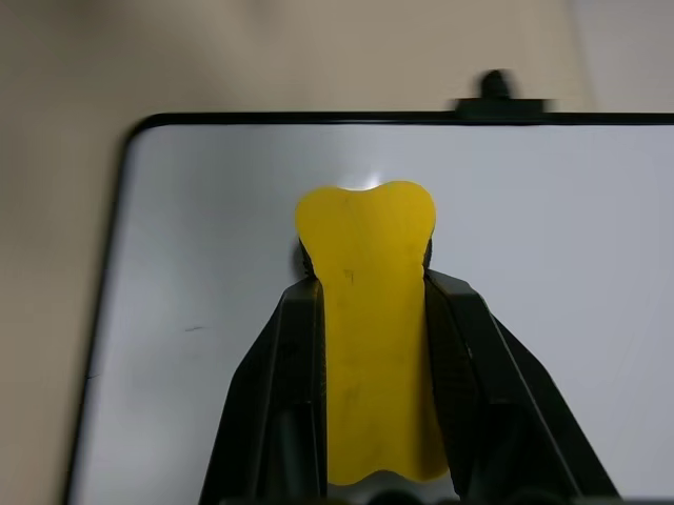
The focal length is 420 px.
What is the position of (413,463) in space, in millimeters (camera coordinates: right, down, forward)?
(17, 43, 83)

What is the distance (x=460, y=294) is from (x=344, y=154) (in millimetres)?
55

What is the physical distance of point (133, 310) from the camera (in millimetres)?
99

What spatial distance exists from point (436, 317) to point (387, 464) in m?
0.031

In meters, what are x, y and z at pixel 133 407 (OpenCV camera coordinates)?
(-0.045, 0.035, 0.093)

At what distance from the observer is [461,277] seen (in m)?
0.112

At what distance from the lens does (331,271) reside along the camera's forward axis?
0.310 ft

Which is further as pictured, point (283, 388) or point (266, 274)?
point (266, 274)

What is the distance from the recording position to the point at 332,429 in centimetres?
8.5

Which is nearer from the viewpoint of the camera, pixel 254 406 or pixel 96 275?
pixel 254 406

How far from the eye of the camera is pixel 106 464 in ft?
0.292

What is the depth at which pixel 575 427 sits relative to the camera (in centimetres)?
6.1

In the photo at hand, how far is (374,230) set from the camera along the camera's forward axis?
0.099m

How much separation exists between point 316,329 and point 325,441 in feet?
0.061

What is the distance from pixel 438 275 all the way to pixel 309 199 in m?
0.036

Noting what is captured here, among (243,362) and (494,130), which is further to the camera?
(494,130)

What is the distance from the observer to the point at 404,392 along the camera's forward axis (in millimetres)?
86

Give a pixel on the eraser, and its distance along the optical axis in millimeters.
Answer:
(363,317), 90 millimeters
